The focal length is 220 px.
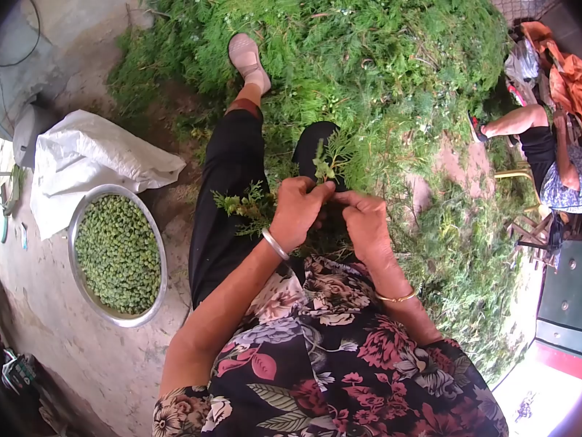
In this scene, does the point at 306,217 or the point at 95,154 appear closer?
the point at 306,217

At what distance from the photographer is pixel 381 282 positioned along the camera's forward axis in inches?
11.67

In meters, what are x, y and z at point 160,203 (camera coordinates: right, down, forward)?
(-0.469, -0.049, 0.704)

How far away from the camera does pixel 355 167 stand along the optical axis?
0.286 metres

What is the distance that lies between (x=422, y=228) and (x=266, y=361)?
2.574 feet

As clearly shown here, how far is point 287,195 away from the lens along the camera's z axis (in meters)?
0.307

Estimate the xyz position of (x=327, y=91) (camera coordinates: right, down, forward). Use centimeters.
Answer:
(12.2, -42.2, 65.8)

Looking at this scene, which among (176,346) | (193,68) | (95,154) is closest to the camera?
(176,346)

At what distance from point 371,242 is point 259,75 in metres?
0.593

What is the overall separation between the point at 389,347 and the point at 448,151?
95.3 cm

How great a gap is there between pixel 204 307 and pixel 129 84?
0.933 meters

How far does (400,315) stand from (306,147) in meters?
0.344

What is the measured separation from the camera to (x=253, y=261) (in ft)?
0.922

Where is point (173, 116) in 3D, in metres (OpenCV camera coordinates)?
(-0.434, -0.370, 0.682)

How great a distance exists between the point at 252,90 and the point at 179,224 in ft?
1.600

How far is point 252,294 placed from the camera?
27.4 cm

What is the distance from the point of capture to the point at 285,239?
11.51 inches

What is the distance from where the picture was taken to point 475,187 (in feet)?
2.668

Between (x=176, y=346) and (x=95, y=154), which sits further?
(x=95, y=154)

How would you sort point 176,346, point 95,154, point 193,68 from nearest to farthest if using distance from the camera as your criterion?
1. point 176,346
2. point 95,154
3. point 193,68

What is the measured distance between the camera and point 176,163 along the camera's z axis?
0.688 m

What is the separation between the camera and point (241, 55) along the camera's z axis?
0.542 m
